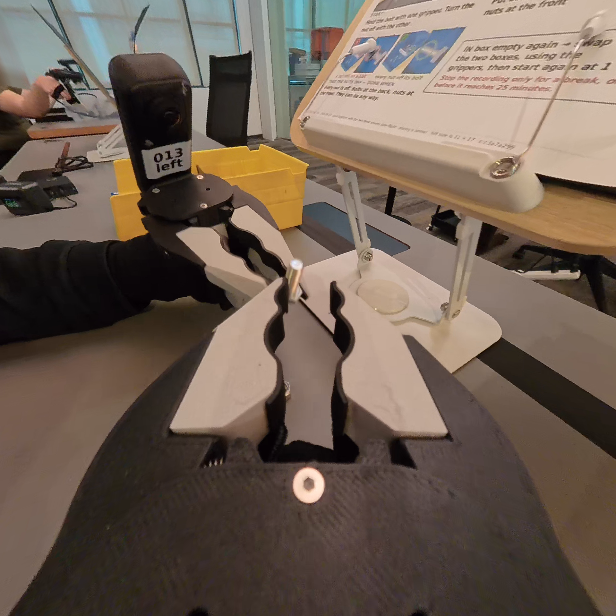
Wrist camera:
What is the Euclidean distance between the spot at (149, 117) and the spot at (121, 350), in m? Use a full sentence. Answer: The vector from the spot at (149, 117) to the spot at (121, 350) has a length of 0.216 meters.
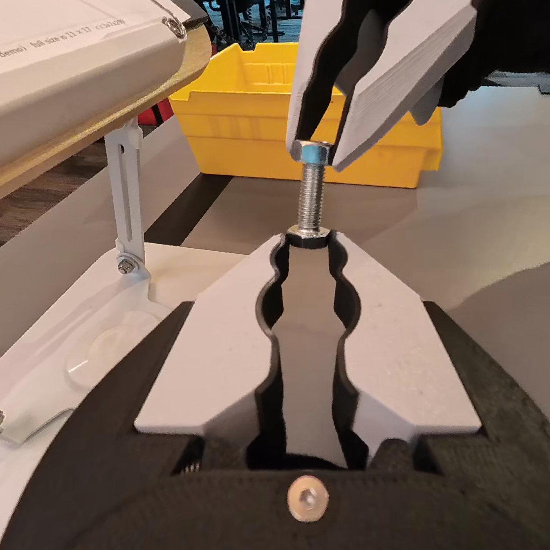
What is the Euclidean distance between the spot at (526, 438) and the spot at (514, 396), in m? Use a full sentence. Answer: The vector from the spot at (526, 438) to the spot at (514, 396) has a length of 0.009 meters.
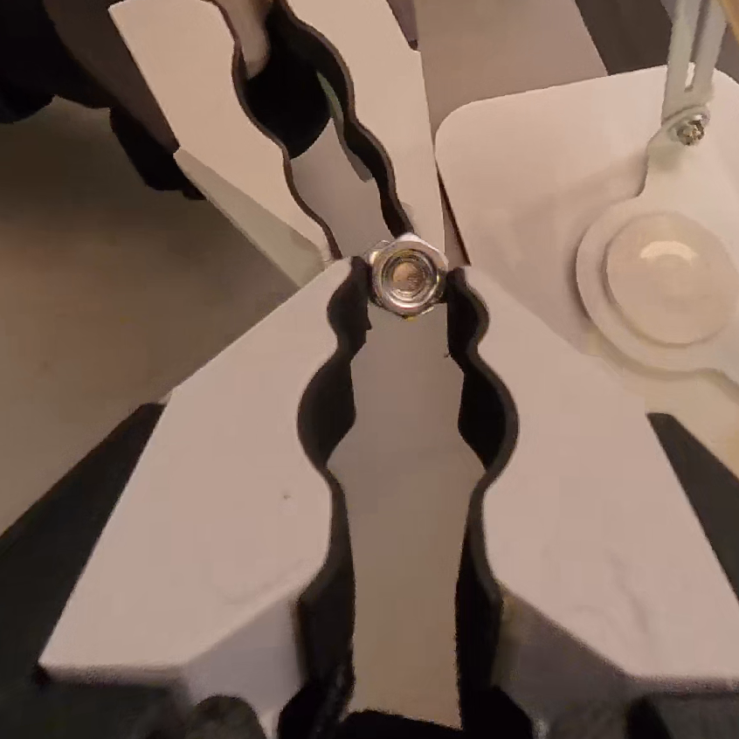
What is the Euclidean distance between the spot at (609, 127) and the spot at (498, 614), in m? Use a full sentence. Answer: The vector from the spot at (609, 127) to the spot at (498, 614) has a length of 0.321 meters.
